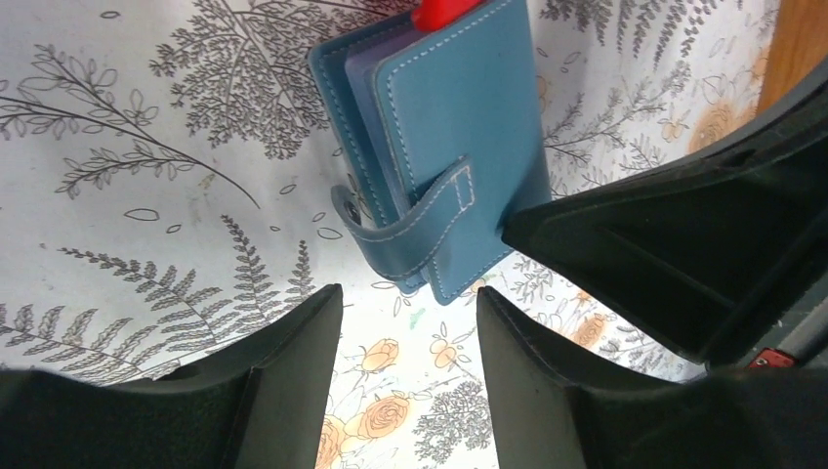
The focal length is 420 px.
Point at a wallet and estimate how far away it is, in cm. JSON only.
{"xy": [430, 93], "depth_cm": 12.1}
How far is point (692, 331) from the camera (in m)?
0.139
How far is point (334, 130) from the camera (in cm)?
14.2
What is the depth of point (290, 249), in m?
0.153
